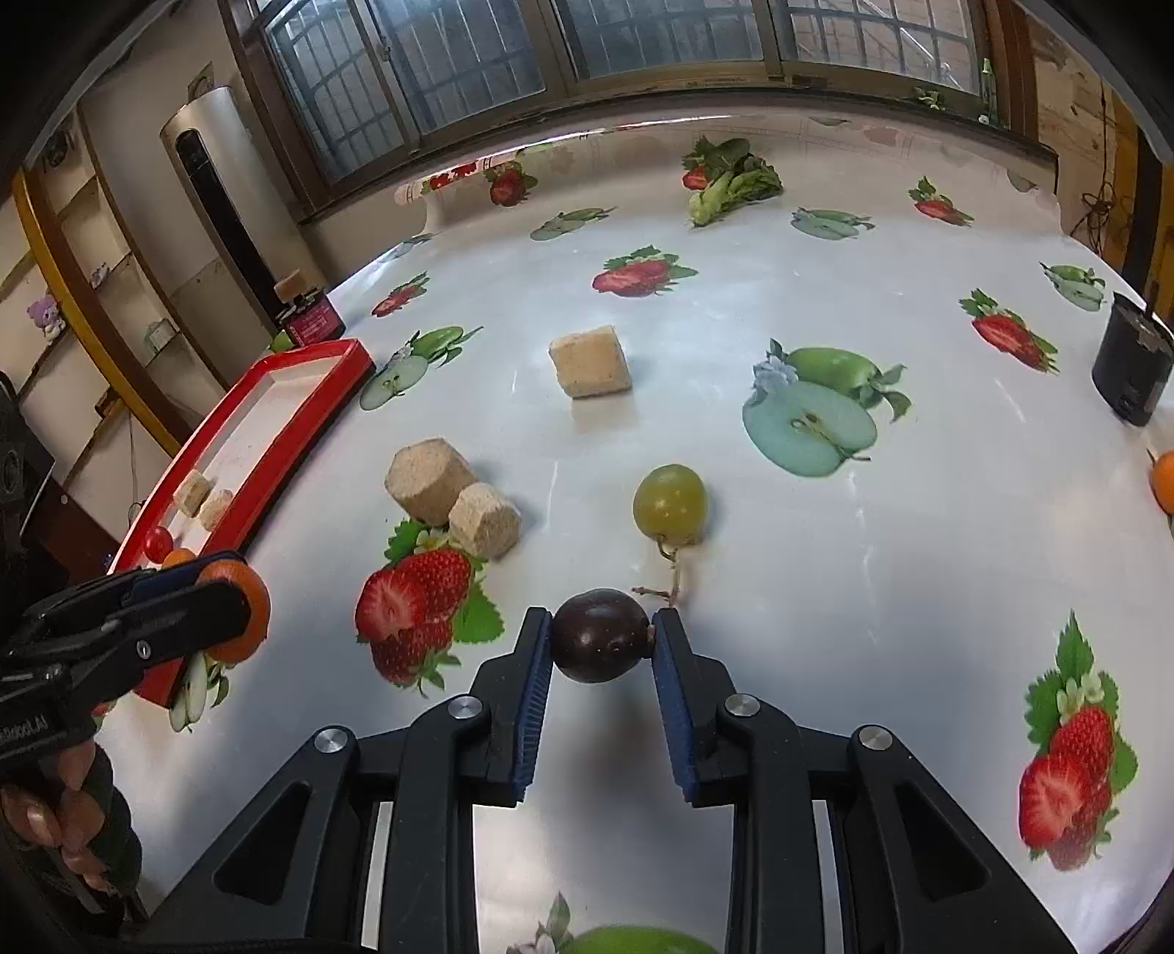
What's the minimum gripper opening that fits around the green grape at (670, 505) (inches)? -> Around 1.0 in.
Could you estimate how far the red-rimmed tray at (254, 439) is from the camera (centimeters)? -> Around 30.9 cm.
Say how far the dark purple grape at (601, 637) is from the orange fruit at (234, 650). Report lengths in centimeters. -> Around 11.7 cm.
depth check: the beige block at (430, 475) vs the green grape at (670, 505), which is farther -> The beige block.
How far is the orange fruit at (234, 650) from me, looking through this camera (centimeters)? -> Around 10.3 cm.
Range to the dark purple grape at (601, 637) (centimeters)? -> Around 11.1 cm.
